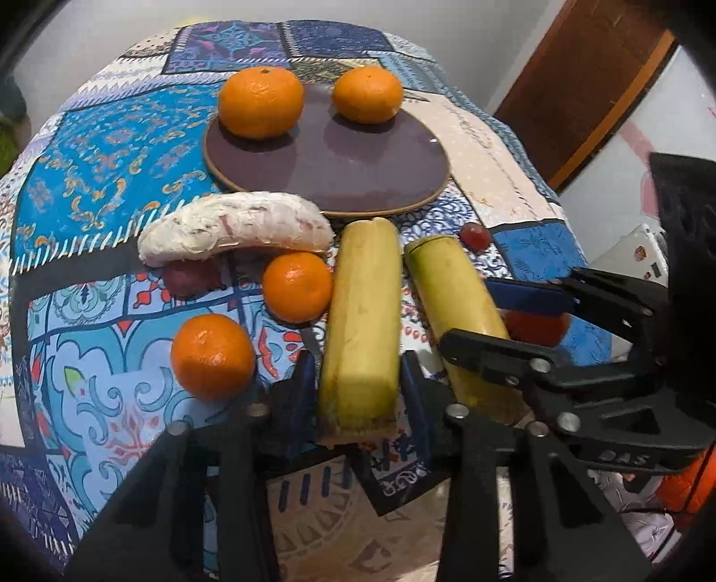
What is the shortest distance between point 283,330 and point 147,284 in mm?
84

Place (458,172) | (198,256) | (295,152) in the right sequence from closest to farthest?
(198,256) < (295,152) < (458,172)

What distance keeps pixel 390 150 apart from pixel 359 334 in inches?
6.95

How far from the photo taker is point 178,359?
8.8 centimetres

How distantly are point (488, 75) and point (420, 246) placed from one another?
219.1 centimetres

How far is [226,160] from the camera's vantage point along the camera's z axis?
155mm

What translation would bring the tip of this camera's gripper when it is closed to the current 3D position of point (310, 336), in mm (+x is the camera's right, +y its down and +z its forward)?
(-24, -12, 0)

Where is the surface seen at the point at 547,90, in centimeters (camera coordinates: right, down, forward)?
(130.9, -138.2, 118.8)

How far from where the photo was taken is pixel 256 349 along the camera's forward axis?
12.2cm

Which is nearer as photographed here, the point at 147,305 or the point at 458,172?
the point at 147,305

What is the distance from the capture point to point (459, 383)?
0.12 meters

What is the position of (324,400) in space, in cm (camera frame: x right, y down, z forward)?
(-1.4, 4.3, 9.9)

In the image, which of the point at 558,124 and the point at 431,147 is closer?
the point at 431,147

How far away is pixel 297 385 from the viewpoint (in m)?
0.09

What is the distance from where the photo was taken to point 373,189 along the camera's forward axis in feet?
0.61

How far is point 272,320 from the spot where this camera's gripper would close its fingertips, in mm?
47

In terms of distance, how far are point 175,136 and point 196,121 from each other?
1.05 inches

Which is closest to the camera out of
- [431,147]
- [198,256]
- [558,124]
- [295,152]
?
[198,256]

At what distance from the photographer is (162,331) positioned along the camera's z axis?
0.11 m

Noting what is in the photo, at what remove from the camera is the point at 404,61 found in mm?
393

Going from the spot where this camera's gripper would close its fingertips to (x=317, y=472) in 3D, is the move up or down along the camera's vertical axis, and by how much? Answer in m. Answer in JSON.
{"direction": "down", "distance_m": 0.044}

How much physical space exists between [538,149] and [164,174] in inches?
82.68

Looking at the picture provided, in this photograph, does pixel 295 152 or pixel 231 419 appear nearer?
pixel 231 419

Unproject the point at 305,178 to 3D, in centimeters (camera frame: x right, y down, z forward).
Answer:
(-3.7, -7.6, 17.6)

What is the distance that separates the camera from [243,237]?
10.2 centimetres

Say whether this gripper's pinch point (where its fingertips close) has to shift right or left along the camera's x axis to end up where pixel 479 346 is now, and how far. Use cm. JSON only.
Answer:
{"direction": "right", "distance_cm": 5.1}

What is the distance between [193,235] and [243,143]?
12.0 cm
